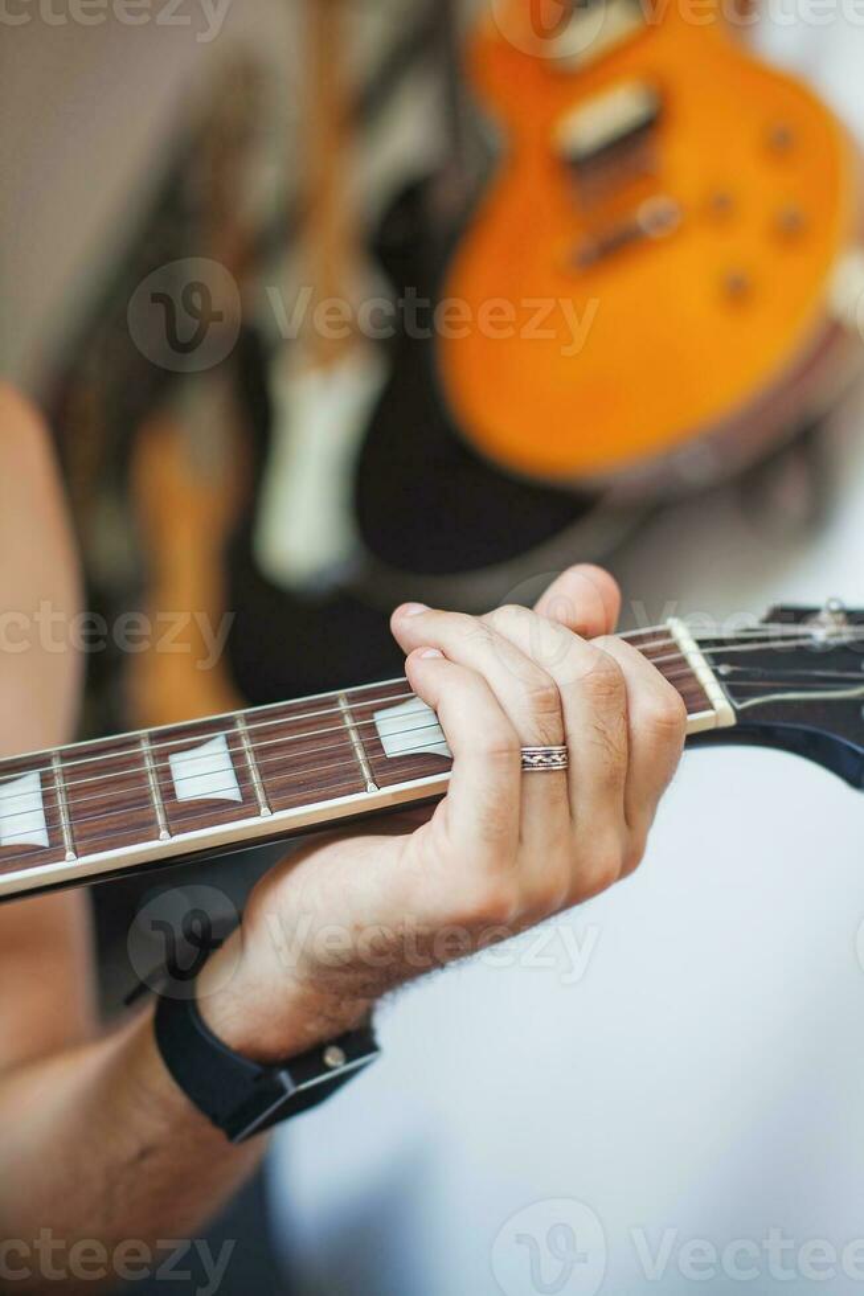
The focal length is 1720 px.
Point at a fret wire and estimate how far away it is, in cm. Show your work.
Position in the image: (155, 790)
Opposite edges: (143, 734), (166, 840)
Span in pixels = sqrt((166 - 143)^2 + (840 - 734)^2) = 108 px
Physical span ≈ 3.0 cm
Distance from the camera = focal length * physical span / span in pixels = 1720 * 3.0 / 108 = 47.8 cm
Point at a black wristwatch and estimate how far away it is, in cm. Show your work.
Position in the image: (248, 1081)
Opposite edges: (163, 1059), (361, 1070)
Span in pixels = sqrt((361 - 163)^2 + (1070 - 1059)^2) = 198 px
Physical span ≈ 6.0 cm
Distance from the camera = focal length * physical span / span in pixels = 1720 * 6.0 / 198 = 52.1 cm
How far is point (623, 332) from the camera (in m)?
0.756
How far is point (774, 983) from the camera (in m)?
0.692
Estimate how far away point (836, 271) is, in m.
0.687
